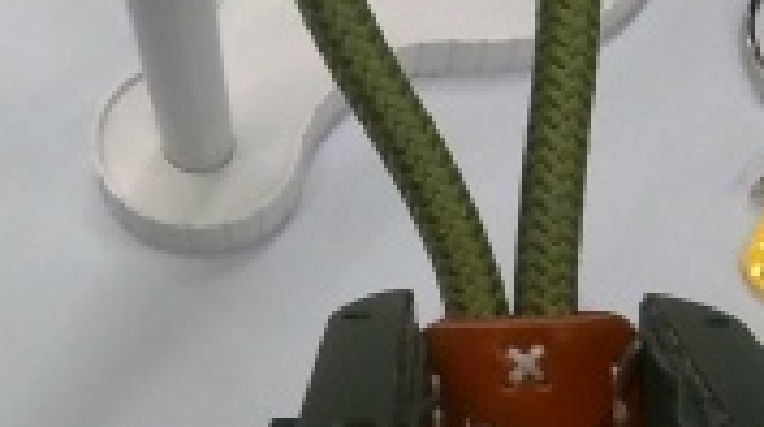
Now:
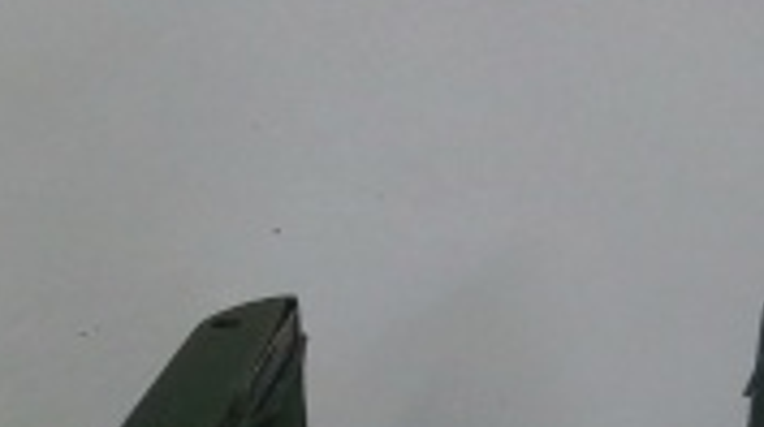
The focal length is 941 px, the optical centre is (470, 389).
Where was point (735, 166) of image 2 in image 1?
out of view
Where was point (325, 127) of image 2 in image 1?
out of view
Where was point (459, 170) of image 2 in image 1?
out of view
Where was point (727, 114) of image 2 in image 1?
out of view
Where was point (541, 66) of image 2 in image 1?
out of view
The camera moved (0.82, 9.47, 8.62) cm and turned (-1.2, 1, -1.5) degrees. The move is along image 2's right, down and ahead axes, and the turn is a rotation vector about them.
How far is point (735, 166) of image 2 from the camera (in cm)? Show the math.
Match in image 1: out of view, so can't triangulate
Estimated depth ≈ 17.7 cm
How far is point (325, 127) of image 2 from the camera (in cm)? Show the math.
Match in image 1: out of view, so can't triangulate
Estimated depth ≈ 16.2 cm
